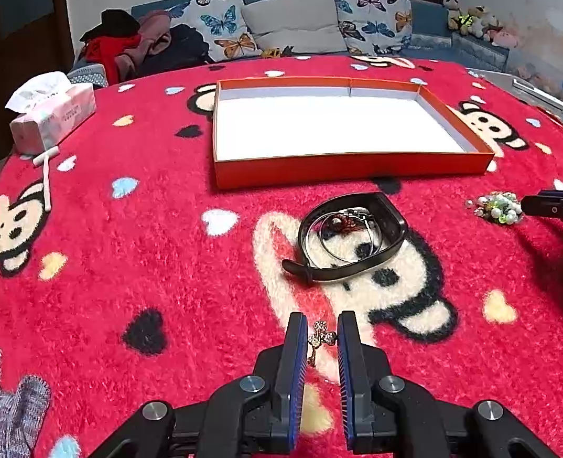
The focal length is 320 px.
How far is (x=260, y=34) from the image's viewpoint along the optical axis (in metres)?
1.615

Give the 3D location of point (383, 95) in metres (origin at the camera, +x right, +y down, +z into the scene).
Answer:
(0.144, -0.196, 0.426)

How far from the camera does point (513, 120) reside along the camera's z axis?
0.422 metres

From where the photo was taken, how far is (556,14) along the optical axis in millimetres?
1133

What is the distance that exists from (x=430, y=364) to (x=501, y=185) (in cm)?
24.7

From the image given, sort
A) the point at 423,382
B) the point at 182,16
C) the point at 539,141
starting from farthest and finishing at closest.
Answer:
the point at 182,16 → the point at 539,141 → the point at 423,382

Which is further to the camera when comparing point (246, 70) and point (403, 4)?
point (403, 4)

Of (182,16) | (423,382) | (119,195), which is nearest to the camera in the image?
(423,382)

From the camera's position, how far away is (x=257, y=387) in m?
0.075

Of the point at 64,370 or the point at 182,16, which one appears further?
the point at 182,16

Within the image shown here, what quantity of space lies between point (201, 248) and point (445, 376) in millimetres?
191

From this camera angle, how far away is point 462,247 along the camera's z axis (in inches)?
9.18

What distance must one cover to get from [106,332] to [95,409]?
2.13 inches

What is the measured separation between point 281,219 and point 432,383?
16.4cm

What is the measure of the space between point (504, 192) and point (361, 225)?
7.57 inches

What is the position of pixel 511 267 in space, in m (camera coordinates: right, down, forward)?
(0.190, 0.032, 0.217)

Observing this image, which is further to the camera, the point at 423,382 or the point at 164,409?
the point at 423,382

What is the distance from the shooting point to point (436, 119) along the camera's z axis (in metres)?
0.393

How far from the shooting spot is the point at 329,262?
22.6 cm

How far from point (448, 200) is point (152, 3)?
77.08 inches

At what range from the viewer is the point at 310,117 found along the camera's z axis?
37.3 centimetres

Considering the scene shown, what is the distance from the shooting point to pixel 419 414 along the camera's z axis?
0.060 metres

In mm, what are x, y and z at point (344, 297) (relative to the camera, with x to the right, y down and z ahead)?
(41, 45, 207)
